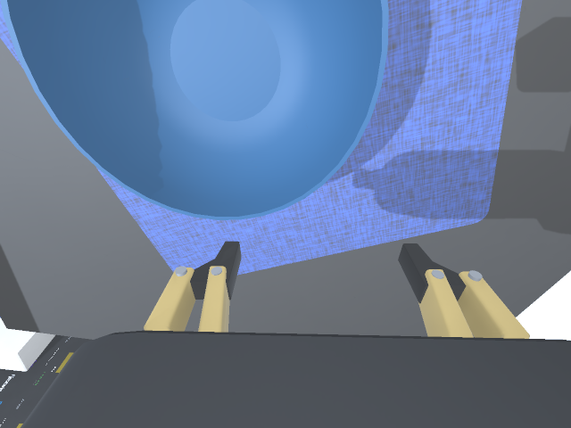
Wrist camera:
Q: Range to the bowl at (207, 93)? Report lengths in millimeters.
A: About 199 millimeters.
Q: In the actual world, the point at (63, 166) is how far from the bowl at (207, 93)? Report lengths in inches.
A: It comes to 6.1 inches.
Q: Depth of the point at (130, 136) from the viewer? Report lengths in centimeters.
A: 18.5 centimeters, roughly.
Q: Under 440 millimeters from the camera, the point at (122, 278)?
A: yes
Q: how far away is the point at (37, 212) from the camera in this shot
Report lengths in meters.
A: Estimated at 0.263 meters.
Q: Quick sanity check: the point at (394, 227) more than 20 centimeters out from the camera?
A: yes
